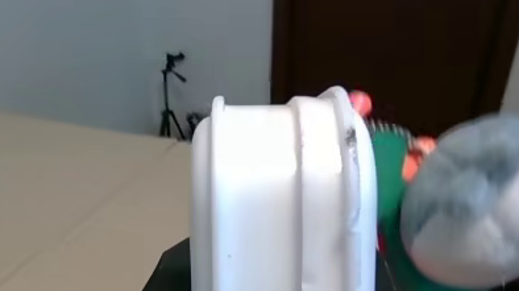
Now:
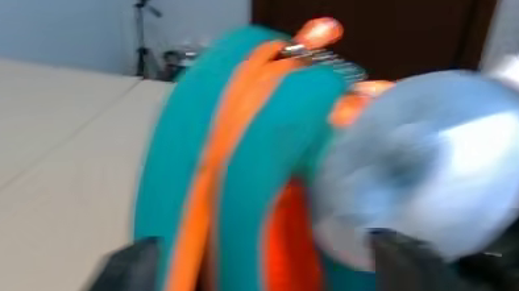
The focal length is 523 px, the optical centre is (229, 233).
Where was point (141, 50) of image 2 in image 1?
[167, 112]
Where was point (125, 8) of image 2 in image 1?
[153, 73]
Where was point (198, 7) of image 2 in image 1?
[221, 74]
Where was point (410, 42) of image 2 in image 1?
[424, 109]
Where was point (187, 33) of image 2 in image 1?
[209, 97]
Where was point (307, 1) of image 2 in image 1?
[325, 70]
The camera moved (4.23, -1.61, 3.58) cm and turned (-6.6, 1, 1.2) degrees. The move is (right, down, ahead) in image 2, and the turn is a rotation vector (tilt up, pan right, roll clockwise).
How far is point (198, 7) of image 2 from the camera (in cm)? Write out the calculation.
Same point in image 1: (221, 74)
Lens distortion: small
Without the rotation = (221, 74) rotated by (6.6, -1, -1.2) degrees = (207, 6)
Disparity in x = 207 - 198 = 9 px, too small to triangulate
Estimated depth: about 236.0 cm
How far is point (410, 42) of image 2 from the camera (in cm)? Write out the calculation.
Same point in image 1: (424, 109)
Lens distortion: small
Without the rotation = (424, 109) rotated by (6.6, -1, -1.2) degrees = (417, 40)
Disparity in x = 417 - 410 = 7 px, too small to triangulate
Estimated depth: about 214.5 cm
